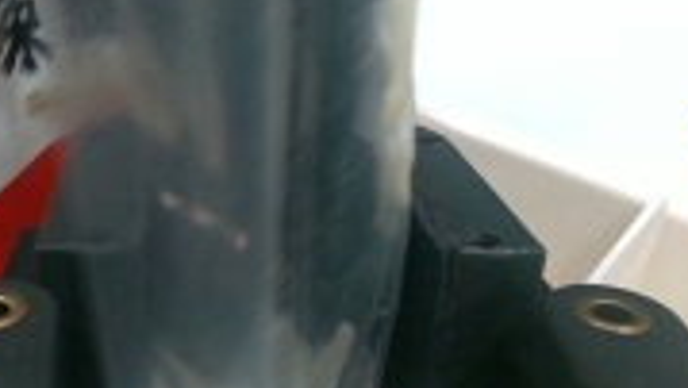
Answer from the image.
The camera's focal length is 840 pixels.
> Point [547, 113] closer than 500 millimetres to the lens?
yes
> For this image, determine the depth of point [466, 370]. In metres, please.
It's 0.086 metres away.
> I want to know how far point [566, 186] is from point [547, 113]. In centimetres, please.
Best guess: 9.2 centimetres.
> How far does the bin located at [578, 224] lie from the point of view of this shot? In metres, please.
Estimated at 0.214 metres.
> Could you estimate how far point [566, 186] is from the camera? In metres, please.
I'd say 0.214 metres.
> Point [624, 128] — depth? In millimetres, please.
Close to 293 millimetres.
